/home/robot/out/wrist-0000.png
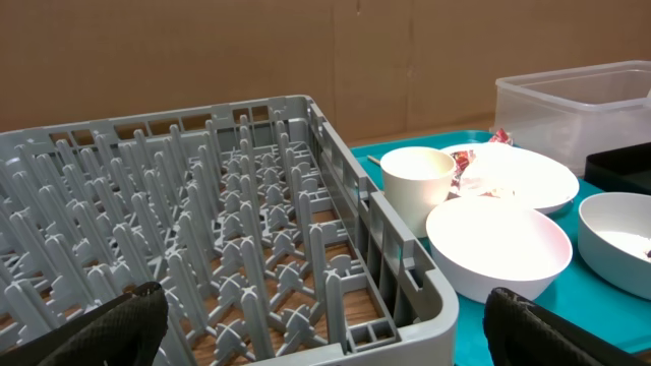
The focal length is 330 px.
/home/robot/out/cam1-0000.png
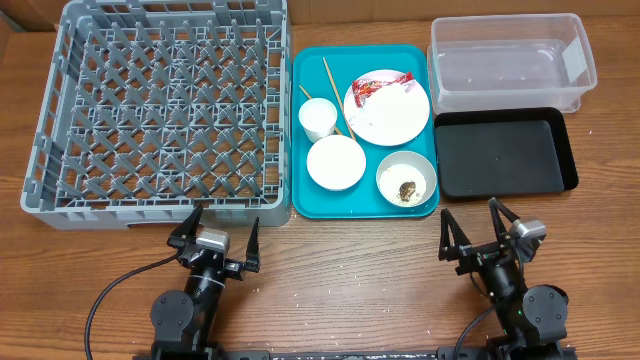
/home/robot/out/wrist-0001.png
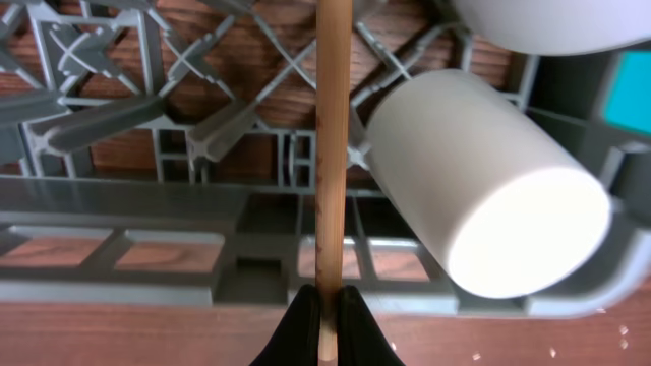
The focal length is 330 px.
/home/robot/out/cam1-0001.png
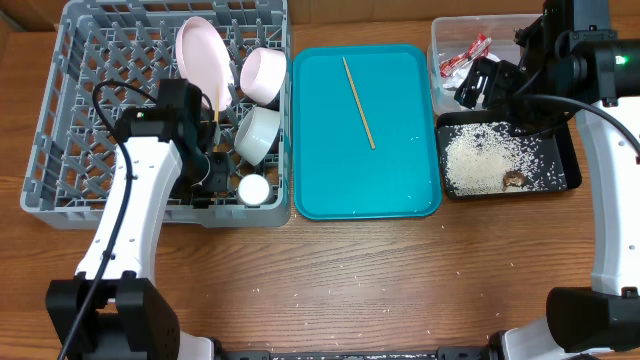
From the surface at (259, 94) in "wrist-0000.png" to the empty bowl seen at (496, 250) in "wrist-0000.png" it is 43.1 cm.
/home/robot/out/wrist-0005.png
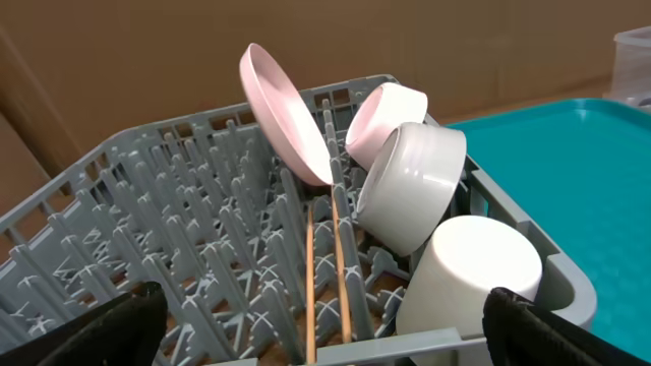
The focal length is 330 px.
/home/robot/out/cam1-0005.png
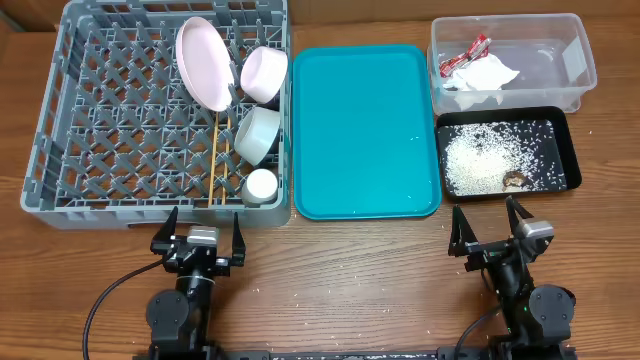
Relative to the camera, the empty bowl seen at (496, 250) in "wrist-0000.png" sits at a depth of 33.4 cm.
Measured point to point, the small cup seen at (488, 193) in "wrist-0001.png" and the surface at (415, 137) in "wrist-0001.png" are 4.3 cm apart.
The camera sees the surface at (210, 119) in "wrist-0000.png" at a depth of 55.6 cm.
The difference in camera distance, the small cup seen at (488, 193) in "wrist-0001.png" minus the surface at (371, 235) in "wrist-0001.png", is -6.3 cm.
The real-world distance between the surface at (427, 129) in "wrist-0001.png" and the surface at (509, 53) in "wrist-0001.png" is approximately 9.7 cm.
